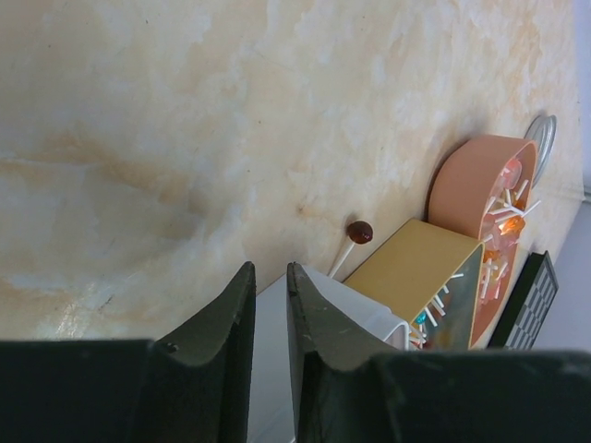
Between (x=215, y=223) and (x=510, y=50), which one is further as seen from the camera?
(x=510, y=50)

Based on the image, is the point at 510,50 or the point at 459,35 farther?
the point at 510,50

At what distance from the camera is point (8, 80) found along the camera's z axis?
9.9 centimetres

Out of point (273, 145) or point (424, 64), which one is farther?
point (424, 64)

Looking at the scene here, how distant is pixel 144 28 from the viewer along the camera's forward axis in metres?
0.120

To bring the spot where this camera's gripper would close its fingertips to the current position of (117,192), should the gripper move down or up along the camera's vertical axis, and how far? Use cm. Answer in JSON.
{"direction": "up", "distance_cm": 2.9}

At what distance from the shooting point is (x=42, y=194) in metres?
0.113

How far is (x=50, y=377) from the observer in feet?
0.100

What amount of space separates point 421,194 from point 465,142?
5.9 centimetres

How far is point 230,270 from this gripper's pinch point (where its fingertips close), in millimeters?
38

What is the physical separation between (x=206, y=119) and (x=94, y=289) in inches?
2.87

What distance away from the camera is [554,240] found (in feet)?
2.591

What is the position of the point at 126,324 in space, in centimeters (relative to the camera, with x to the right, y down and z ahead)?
(-6.5, 3.9, 14.8)

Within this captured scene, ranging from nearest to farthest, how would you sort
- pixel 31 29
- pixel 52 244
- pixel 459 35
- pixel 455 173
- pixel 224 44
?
pixel 31 29 < pixel 52 244 < pixel 224 44 < pixel 459 35 < pixel 455 173

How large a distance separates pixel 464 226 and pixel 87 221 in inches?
9.61

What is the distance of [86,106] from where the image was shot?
0.378 ft

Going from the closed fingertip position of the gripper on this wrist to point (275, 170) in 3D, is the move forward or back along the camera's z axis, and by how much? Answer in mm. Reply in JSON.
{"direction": "forward", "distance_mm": 32}

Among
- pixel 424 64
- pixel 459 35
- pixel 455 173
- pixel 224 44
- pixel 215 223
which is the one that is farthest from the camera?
pixel 455 173

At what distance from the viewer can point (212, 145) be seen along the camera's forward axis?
0.500ft

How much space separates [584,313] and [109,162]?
1016mm

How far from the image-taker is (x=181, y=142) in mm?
142

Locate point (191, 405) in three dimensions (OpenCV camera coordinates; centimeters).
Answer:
(-1.2, 2.2, 4.6)

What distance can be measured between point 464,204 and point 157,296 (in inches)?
8.54

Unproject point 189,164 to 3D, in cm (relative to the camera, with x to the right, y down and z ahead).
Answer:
(-4.0, -2.1, 14.8)

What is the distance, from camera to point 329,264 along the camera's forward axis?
238mm

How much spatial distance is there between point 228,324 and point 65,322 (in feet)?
0.255

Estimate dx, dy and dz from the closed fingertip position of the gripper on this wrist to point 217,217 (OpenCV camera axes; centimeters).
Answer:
(-2.4, -2.1, 1.6)
